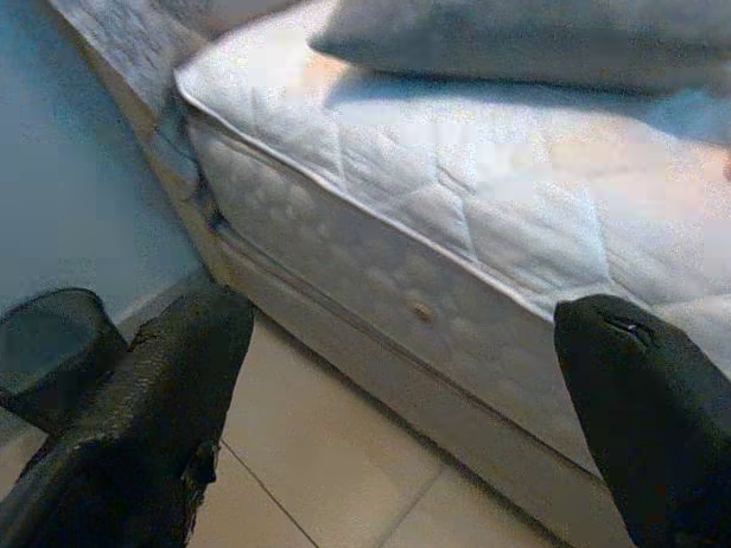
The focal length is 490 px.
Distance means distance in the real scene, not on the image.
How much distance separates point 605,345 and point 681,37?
413mm

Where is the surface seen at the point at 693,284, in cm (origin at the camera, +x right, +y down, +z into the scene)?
(24.5, 0.8, 35.6)

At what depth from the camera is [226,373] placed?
8.5 cm

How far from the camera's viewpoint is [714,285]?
0.349 meters

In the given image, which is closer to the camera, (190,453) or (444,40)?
(190,453)

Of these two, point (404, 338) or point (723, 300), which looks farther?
point (404, 338)

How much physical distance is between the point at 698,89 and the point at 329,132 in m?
0.385

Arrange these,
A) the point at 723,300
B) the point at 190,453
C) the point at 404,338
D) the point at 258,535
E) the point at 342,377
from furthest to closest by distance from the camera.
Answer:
the point at 342,377, the point at 258,535, the point at 404,338, the point at 723,300, the point at 190,453

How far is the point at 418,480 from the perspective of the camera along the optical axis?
83.7cm

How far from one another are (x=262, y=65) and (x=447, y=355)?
0.495 meters

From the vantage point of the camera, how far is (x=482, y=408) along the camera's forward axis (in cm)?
63.1

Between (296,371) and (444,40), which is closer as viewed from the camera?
(444,40)

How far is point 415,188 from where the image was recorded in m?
0.506

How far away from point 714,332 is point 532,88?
0.300 m

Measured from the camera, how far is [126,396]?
0.205ft

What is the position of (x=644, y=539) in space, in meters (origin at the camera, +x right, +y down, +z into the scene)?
(0.041, 0.039, 0.070)

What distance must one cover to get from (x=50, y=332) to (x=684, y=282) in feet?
3.493

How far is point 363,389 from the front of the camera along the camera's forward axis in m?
0.972

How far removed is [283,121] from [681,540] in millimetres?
637

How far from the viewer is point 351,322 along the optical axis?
0.772 metres

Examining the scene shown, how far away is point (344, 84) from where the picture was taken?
61.9cm

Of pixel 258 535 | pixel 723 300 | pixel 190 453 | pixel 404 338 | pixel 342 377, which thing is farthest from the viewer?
pixel 342 377

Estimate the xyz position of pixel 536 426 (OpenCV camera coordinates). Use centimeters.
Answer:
(20.1, 17.9, 56.1)
